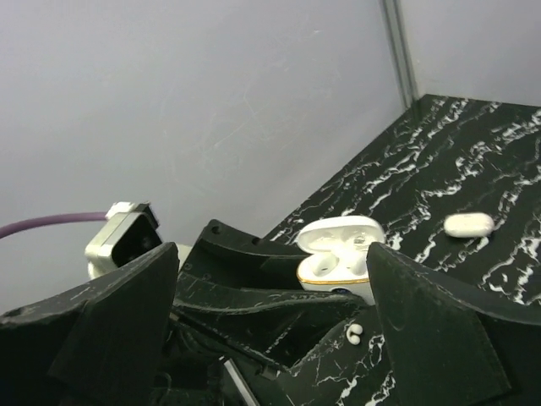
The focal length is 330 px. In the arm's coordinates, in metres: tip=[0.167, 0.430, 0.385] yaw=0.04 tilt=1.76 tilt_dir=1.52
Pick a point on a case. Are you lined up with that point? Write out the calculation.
Case: pixel (337, 255)
Where the gripper would land, going straight down: below the image
Offset right in the image ≈ 0.020 m
Offset up in the image ≈ 0.030 m
Image right, in the arm's axes = (cos(yaw), sin(yaw)) = (cos(0.04), sin(0.04)) = (0.999, 0.040)
Image up, in the arm's axes = (-sin(yaw), cos(yaw)) = (-0.040, 0.999)
Move = offset right * image right + offset up * image up = 0.020 * (0.999, 0.040) + 0.030 * (-0.040, 0.999) = (0.019, 0.031) m
Target = tip + move = (0.167, 0.430) + (0.019, 0.031) = (0.186, 0.461) m
Distance to move = sqrt(0.019^2 + 0.031^2) = 0.036 m
Lined up (within 0.02 m)? 0.036 >= 0.02, so no
